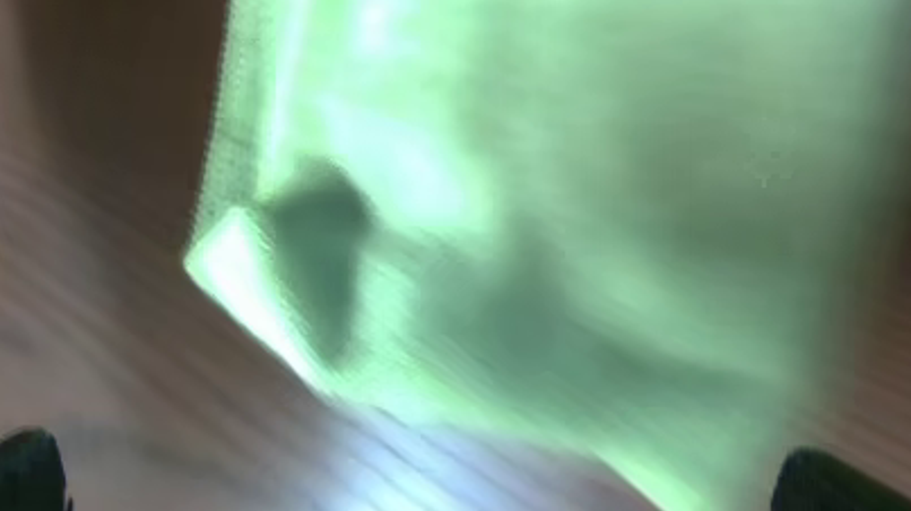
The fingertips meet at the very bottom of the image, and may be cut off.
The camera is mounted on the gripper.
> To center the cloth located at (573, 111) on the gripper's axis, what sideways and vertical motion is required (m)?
Right by 0.038 m, up by 0.024 m.
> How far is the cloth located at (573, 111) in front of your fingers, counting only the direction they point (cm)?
10.1 cm.
